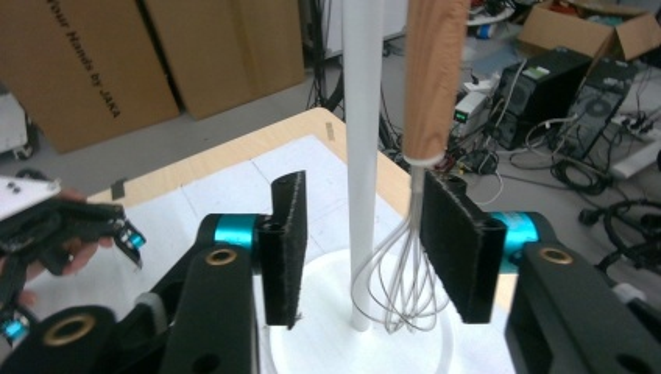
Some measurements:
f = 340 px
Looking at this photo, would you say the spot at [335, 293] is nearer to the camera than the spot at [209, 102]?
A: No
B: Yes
B
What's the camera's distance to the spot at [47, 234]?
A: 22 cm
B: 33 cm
B
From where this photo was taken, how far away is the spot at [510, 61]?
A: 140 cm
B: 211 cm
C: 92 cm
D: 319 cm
B
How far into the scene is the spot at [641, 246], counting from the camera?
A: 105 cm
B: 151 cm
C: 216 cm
A
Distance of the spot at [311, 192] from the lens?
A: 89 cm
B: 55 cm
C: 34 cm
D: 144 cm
B
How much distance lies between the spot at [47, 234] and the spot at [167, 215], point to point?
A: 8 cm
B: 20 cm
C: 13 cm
B
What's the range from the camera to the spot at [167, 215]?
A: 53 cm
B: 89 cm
A
